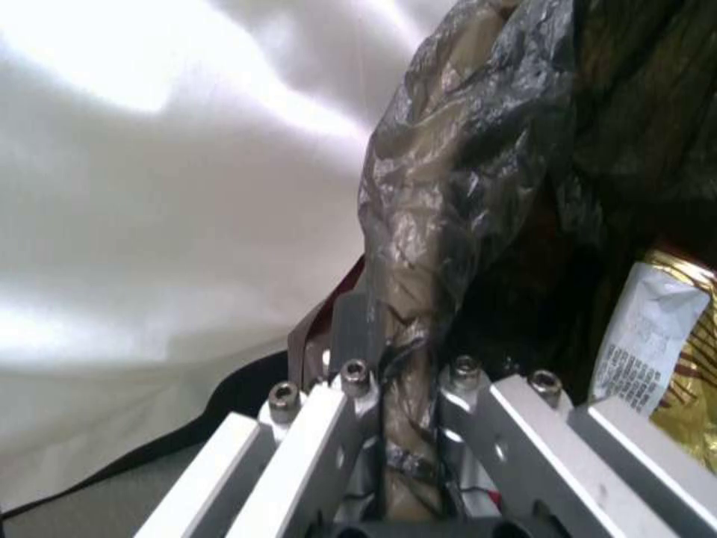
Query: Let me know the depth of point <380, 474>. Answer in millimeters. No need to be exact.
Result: 100
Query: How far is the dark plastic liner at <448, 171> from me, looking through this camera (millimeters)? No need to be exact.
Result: 107
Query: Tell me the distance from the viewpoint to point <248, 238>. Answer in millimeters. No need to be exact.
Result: 205
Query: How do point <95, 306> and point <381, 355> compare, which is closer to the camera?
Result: point <381, 355>
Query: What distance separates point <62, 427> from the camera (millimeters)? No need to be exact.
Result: 208
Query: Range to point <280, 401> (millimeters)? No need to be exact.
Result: 98
